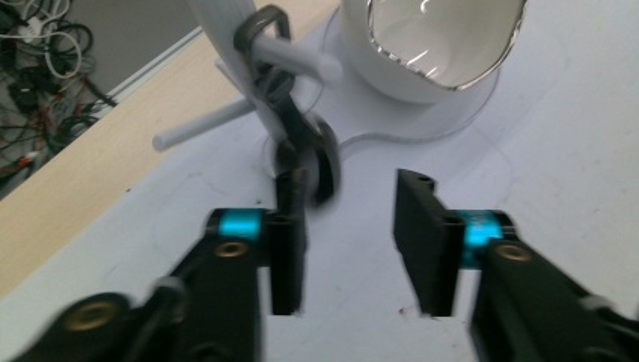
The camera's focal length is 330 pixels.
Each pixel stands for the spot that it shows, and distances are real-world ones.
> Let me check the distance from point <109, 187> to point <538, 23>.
approximately 17.9 inches
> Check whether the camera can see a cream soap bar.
nope
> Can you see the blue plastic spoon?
nope
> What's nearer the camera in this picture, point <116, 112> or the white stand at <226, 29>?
the white stand at <226, 29>
